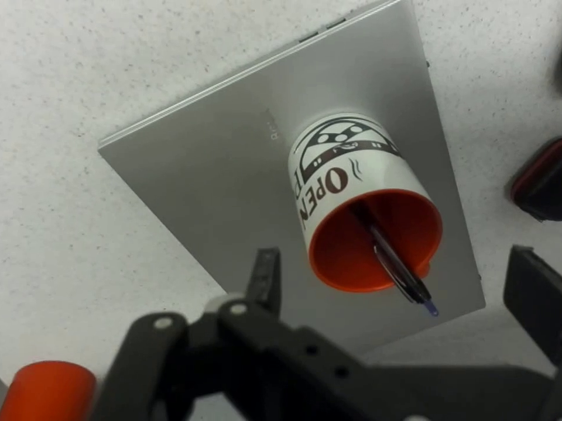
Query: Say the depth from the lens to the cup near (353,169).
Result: About 246 mm.
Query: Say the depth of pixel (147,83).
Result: About 297 mm.
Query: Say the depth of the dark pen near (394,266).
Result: About 269 mm.
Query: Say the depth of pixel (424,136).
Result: About 322 mm.
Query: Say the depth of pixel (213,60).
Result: About 292 mm.
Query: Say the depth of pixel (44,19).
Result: About 268 mm.
